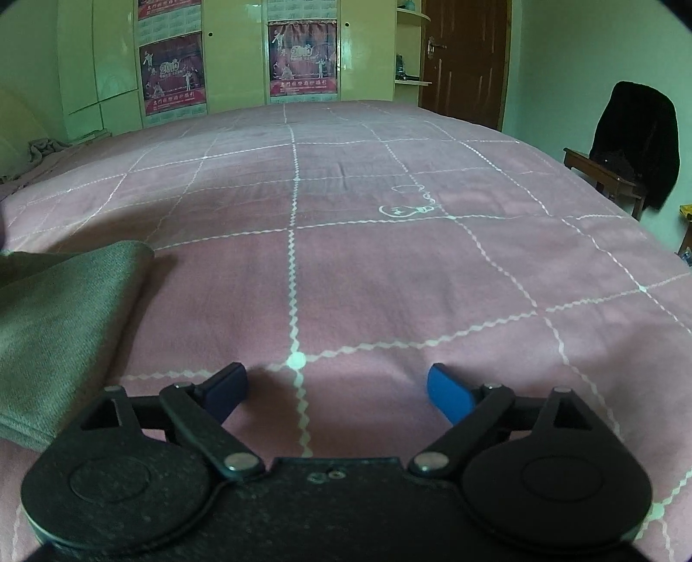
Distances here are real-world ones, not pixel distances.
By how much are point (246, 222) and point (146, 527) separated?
272 mm

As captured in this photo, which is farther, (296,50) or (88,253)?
(296,50)

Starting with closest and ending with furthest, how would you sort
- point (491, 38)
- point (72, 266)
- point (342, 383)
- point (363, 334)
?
1. point (342, 383)
2. point (363, 334)
3. point (72, 266)
4. point (491, 38)

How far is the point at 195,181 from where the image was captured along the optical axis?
380mm

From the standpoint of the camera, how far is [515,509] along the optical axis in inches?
1.57

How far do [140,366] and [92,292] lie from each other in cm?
7.5

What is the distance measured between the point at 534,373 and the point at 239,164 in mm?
437

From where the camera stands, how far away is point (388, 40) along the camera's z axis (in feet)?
4.479

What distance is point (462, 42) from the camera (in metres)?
1.663

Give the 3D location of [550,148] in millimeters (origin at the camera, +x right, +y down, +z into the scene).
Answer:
(1469, -1056, 1754)

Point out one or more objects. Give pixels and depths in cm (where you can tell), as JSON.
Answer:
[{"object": "pants", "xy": [56, 329]}, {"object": "door", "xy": [467, 61], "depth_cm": 177.0}, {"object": "chair", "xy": [606, 173], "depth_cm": 104.3}, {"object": "bed", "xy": [389, 260], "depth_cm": 22.2}, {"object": "wardrobe", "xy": [242, 52], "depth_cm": 128.6}]

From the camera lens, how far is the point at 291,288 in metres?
0.199

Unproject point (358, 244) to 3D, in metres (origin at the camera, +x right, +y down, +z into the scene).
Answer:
(0.012, -0.040, 0.242)

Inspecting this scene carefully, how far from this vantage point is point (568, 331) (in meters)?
0.158

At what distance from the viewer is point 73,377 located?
120mm

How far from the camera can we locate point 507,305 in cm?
17.8

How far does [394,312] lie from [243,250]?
13.0 cm

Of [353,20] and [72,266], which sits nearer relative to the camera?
[72,266]
